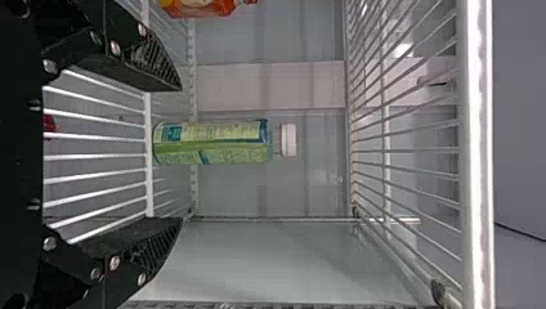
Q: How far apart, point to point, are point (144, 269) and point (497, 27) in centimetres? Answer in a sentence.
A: Measured in 3D, the distance from point (144, 269) to point (497, 27) is 51.7 cm.
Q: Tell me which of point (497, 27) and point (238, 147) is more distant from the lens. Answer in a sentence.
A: Between point (497, 27) and point (238, 147), the one lying at greater depth is point (497, 27).
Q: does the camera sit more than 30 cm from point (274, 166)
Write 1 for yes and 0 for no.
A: 1
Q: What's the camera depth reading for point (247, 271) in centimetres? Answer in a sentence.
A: Looking through the camera, point (247, 271) is about 27.0 cm away.
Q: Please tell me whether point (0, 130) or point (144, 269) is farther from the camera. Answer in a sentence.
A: As for point (0, 130) and point (144, 269), the farther away is point (144, 269).
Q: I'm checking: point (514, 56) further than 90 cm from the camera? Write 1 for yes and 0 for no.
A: 0
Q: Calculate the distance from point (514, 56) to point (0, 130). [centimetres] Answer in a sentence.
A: distance from point (514, 56) to point (0, 130) is roughly 50.3 cm
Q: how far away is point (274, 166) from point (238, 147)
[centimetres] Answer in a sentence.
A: distance from point (238, 147) to point (274, 166) is roughly 19.0 cm
